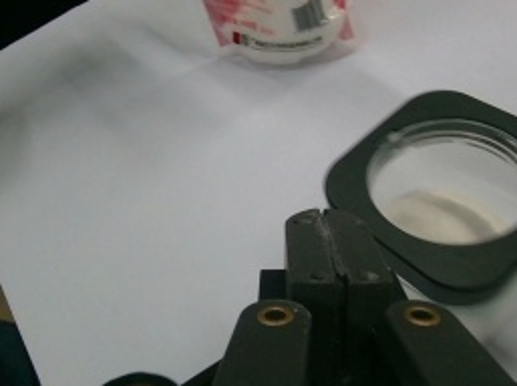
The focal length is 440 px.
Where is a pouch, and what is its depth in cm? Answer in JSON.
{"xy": [278, 19], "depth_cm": 29.8}
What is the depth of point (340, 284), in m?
0.084
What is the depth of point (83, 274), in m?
0.277
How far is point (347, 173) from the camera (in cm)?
16.3
